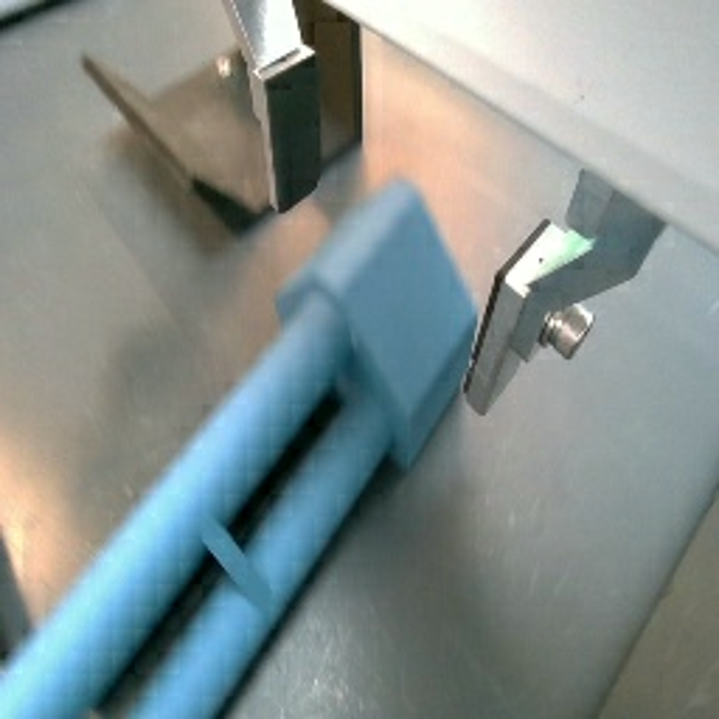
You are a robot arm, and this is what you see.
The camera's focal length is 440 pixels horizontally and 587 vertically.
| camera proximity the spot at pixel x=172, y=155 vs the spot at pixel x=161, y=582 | The spot at pixel x=161, y=582. |
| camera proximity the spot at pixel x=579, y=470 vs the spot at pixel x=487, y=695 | The spot at pixel x=487, y=695. |
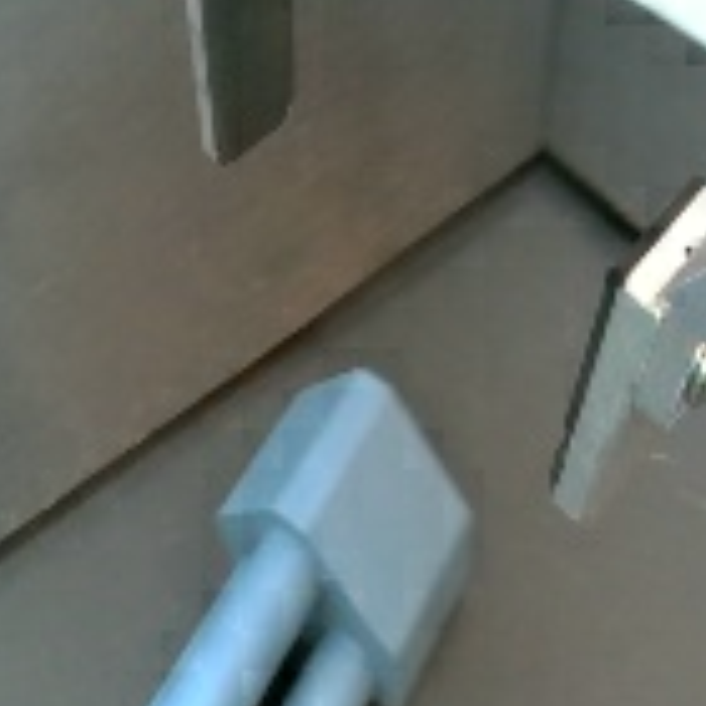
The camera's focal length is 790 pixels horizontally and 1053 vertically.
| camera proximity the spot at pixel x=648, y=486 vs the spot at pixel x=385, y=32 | The spot at pixel x=648, y=486. |
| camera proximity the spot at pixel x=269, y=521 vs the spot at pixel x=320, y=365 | The spot at pixel x=269, y=521. |
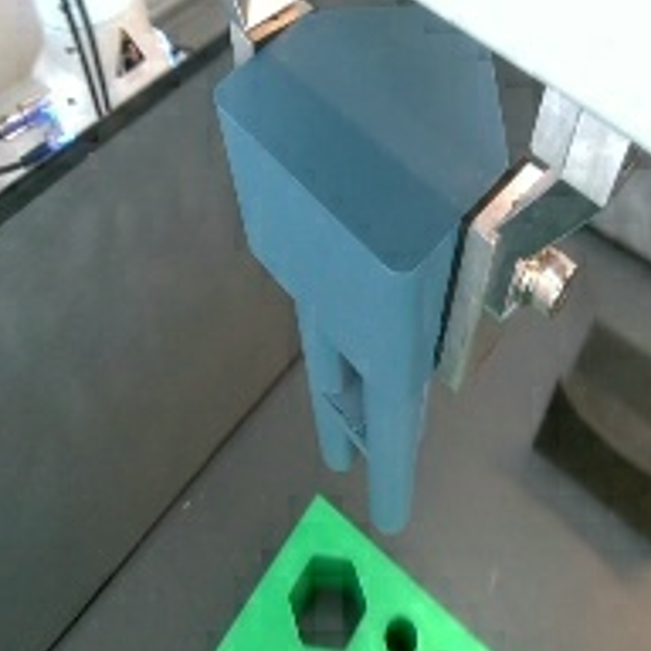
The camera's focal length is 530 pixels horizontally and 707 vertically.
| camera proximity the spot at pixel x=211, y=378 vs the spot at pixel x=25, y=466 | The spot at pixel x=25, y=466. |
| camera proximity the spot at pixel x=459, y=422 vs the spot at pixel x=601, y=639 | The spot at pixel x=601, y=639. |
